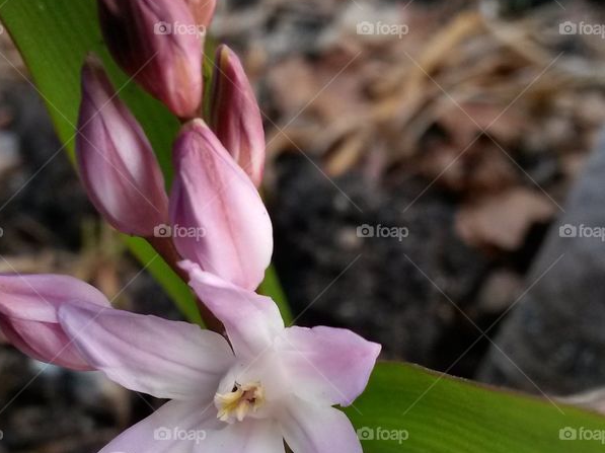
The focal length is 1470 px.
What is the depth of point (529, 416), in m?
0.140
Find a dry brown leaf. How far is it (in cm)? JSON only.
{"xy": [503, 218], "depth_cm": 30.0}
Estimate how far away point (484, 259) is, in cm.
29.5
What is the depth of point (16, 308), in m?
0.151
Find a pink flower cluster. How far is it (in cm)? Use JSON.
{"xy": [202, 380], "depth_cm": 15.5}
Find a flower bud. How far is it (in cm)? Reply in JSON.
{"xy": [118, 158], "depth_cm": 15.7}
